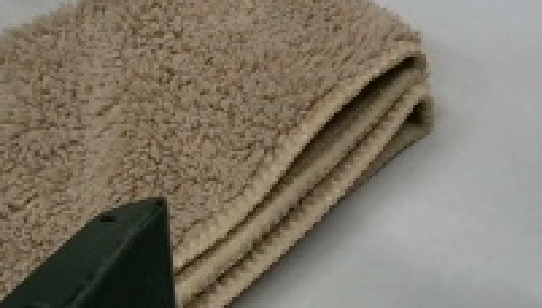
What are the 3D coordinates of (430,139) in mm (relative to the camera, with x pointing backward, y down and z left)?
(-157, -4, -44)

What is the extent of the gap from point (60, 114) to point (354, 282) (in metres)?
0.10

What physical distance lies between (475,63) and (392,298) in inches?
3.01

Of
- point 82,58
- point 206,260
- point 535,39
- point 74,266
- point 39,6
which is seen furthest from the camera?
point 39,6

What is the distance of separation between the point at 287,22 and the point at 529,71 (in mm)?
71

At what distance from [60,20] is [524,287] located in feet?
0.56

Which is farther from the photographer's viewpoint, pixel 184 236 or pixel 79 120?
pixel 79 120

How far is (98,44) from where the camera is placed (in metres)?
0.20

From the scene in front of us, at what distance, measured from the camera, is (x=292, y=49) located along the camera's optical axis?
0.554ft

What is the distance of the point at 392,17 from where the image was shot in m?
0.16

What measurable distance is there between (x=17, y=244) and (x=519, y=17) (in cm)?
15.4

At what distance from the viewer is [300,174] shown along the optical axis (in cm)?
14.6

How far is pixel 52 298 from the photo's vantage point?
0.07m

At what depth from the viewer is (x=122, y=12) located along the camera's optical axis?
200mm

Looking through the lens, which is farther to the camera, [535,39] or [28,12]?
[28,12]

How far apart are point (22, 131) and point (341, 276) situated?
0.346 feet

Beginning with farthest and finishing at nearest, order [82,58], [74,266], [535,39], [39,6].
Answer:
[39,6]
[82,58]
[535,39]
[74,266]

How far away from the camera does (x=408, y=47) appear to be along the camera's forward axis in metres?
0.15

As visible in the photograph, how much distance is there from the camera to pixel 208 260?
0.14 meters

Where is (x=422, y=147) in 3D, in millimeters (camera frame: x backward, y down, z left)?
(-156, -2, -41)

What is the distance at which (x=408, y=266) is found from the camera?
0.14 m

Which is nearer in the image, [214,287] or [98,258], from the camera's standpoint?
[98,258]

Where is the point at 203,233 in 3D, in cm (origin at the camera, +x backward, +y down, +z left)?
(-14.0, 1.9, 1.5)
